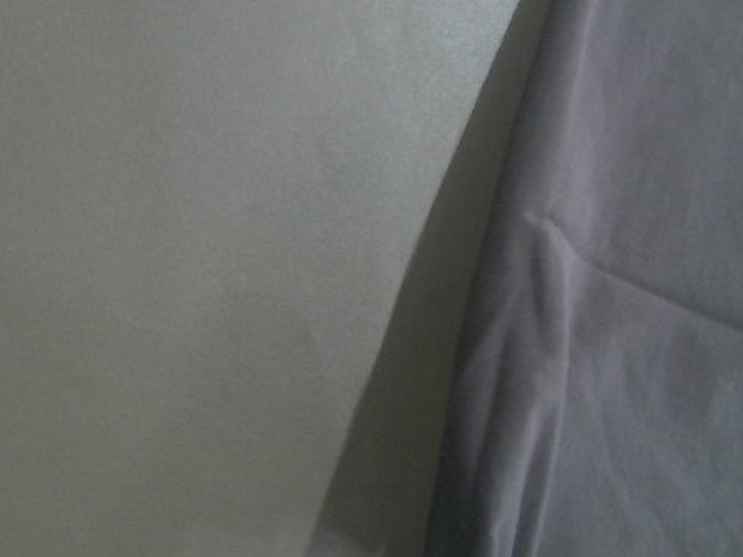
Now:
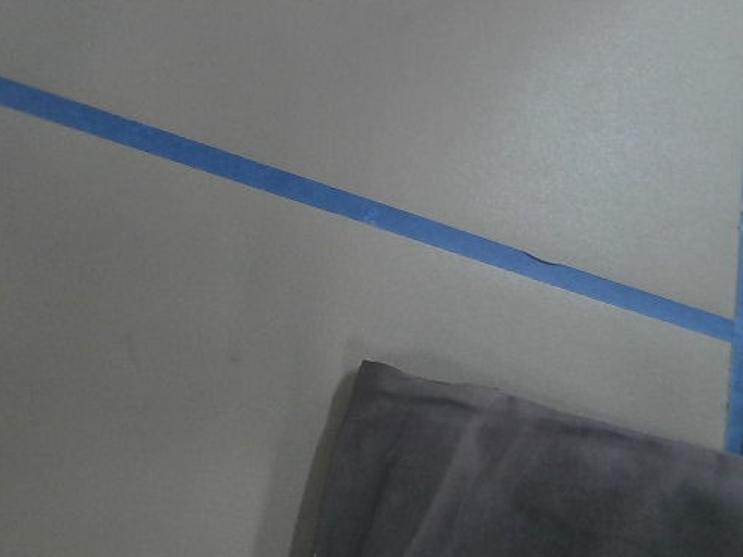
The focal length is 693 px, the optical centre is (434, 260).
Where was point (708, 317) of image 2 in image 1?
out of view
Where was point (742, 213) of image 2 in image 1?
out of view
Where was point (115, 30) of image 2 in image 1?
out of view
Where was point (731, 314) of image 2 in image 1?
out of view
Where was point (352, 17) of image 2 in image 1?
out of view
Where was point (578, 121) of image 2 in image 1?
out of view
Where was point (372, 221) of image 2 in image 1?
out of view
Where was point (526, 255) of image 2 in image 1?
out of view
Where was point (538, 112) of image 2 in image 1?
out of view
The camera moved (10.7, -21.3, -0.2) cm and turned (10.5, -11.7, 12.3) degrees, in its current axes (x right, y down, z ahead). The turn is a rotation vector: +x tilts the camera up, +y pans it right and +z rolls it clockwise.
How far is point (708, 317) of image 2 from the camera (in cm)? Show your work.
Match in image 1: out of view, so can't triangulate
Estimated depth ≈ 29.5 cm
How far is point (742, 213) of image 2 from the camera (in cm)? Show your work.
Match in image 1: out of view, so can't triangulate
Estimated depth ≈ 31.5 cm
